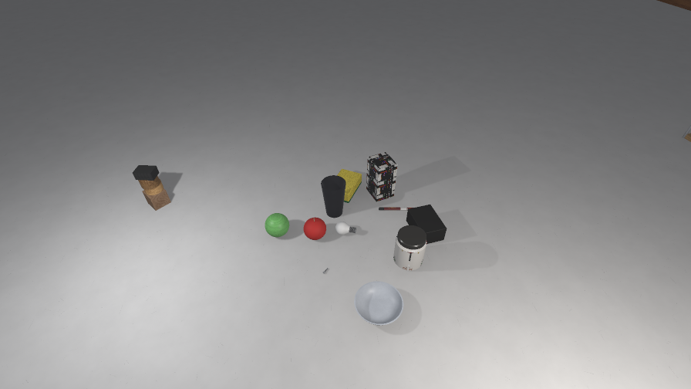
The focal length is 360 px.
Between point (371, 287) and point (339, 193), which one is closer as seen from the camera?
point (371, 287)

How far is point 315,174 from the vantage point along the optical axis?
3.986 feet

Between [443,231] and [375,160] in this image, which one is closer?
[443,231]

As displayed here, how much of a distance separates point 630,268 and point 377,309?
66.3 cm

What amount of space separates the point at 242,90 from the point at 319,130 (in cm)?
51.3

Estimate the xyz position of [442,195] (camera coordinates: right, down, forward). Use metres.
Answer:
(0.304, 0.004, 1.134)

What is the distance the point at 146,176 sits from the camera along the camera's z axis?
102.1 centimetres

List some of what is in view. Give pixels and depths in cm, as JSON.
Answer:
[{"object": "block", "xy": [146, 172], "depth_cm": 101.6}, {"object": "cup", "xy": [333, 197], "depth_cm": 99.8}, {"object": "bowl", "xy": [379, 302], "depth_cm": 84.8}, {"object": "box", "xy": [381, 176], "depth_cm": 105.1}]

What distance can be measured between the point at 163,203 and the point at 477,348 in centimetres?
94.5

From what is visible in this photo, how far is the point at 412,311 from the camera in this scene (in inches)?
32.92

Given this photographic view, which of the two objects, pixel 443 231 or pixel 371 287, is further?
pixel 443 231

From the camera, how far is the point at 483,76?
1.79 m

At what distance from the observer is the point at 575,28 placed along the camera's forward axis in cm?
233.3

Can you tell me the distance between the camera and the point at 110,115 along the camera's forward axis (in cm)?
151.9

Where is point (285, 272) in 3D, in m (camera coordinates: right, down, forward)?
(-0.152, 0.197, 0.920)

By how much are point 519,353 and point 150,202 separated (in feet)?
3.43

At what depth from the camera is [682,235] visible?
3.299 feet

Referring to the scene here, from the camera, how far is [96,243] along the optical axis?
39.12 inches
